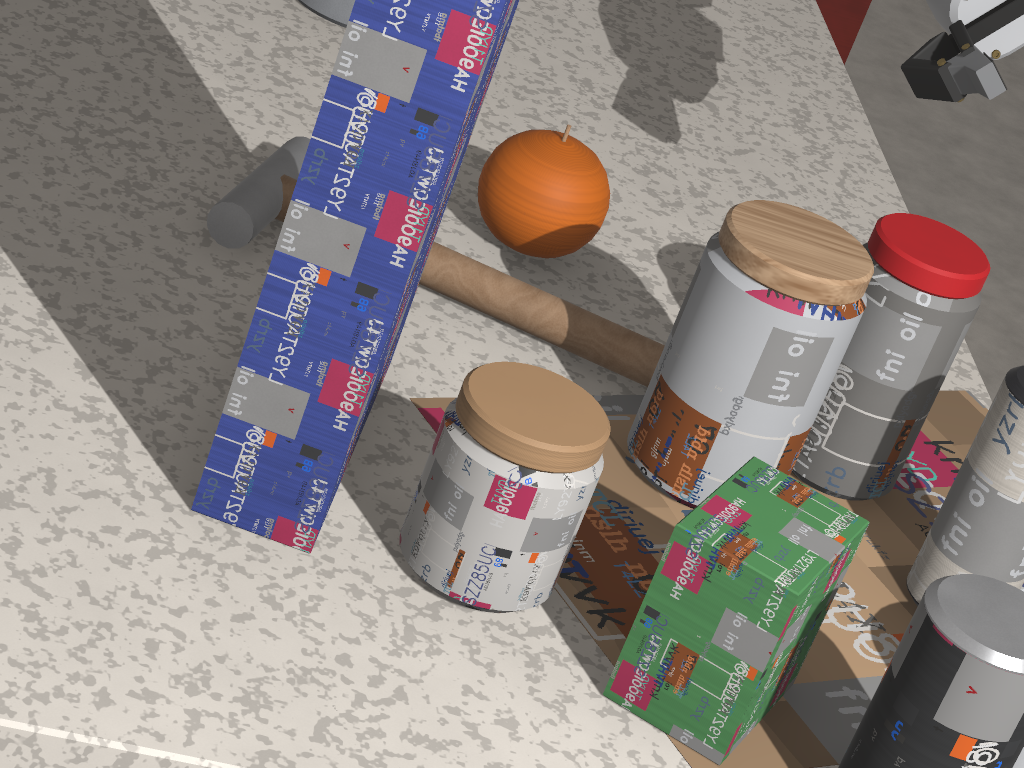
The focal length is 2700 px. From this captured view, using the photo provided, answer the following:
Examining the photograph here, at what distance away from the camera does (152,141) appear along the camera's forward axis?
1525 mm

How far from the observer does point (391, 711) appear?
114.9 centimetres

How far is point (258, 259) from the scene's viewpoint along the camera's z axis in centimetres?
144.8

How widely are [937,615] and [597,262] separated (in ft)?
1.644

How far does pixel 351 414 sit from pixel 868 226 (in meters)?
0.646

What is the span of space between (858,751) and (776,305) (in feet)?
0.805

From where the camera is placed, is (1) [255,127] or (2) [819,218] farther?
(1) [255,127]

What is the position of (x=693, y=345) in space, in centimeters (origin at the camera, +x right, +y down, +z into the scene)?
(9.0, -1.9, 134.1)

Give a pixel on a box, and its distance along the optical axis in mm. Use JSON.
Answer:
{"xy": [734, 608], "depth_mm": 1162}

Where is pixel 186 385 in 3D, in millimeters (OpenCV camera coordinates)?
(-159, 1, 1317)

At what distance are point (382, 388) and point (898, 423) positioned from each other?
0.269 m

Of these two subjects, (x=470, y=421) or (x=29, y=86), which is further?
(x=29, y=86)

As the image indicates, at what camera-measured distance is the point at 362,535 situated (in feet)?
4.121

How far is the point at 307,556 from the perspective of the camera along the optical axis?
4.025 ft

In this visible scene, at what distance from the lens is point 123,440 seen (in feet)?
4.129

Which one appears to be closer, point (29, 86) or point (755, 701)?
point (755, 701)

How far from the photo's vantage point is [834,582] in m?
1.217

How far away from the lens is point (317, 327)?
117.4 cm
